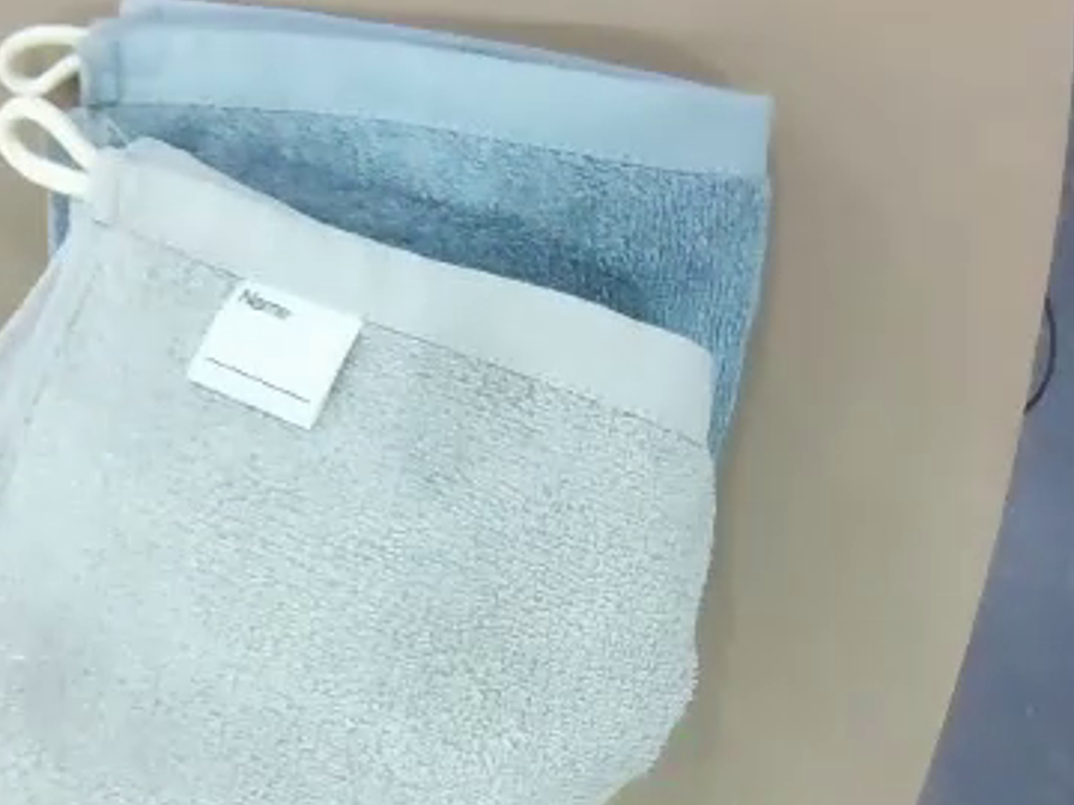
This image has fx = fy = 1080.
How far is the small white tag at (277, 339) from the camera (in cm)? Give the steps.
True span: about 2.5 cm
Opposite edges: (249, 407), (294, 299)
Span in pixels = sqrt((294 - 249)^2 + (407 - 299)^2) = 117 px
Distance from the camera = focal length * true span / span in pixels = 1080 * 2.5 / 117 = 23.1 cm
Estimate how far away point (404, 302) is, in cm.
22.2
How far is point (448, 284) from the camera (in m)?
0.220
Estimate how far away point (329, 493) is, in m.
0.222
